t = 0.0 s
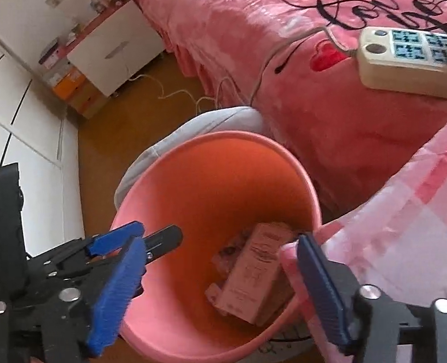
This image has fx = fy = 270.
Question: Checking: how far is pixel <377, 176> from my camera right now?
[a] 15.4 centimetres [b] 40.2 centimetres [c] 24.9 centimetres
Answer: c

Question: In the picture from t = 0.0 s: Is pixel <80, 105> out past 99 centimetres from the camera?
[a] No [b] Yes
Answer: b

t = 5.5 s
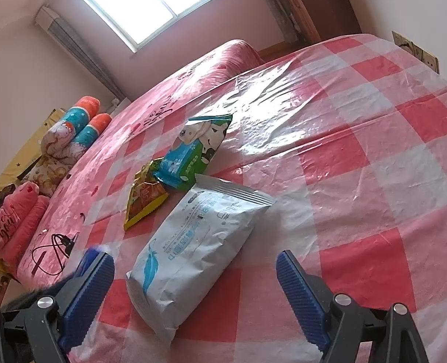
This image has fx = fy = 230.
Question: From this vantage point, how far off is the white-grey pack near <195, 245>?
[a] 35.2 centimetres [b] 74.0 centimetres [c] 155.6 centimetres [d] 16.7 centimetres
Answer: d

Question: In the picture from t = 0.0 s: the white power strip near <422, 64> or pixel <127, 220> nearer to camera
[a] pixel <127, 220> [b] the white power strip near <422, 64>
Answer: b

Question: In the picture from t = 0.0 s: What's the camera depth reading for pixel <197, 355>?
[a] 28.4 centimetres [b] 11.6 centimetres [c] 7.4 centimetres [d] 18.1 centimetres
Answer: d

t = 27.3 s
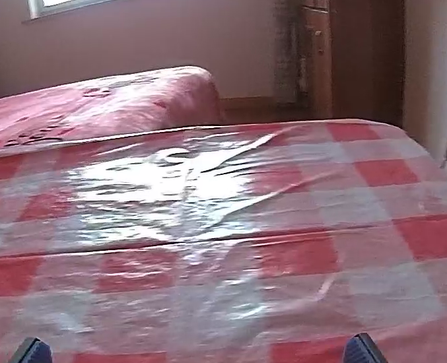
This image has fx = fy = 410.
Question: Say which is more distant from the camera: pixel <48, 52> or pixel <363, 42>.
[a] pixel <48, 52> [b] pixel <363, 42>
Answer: a

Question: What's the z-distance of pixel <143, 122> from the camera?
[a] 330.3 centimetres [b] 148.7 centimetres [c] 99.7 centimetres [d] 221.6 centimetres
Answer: c

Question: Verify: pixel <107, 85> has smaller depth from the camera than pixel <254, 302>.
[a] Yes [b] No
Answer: b

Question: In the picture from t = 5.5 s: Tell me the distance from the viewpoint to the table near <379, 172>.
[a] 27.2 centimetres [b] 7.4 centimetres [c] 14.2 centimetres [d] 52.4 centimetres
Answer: c

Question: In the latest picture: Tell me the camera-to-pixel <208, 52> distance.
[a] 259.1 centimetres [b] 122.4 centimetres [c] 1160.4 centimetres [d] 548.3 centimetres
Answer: a

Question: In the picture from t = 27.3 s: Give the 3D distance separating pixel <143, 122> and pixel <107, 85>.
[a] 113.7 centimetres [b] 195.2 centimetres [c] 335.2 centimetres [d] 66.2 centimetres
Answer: d

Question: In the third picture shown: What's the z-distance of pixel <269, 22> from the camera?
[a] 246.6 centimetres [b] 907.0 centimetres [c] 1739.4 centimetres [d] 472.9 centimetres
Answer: a

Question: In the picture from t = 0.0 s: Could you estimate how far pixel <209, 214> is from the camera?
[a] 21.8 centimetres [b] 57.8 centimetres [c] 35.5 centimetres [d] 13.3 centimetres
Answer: c

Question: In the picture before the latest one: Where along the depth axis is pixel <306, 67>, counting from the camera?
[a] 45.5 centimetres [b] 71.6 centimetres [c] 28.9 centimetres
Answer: c

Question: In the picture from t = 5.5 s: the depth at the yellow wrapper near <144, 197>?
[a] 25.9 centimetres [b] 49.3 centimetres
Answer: a

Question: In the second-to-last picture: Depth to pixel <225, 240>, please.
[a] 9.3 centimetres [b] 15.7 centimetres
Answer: b

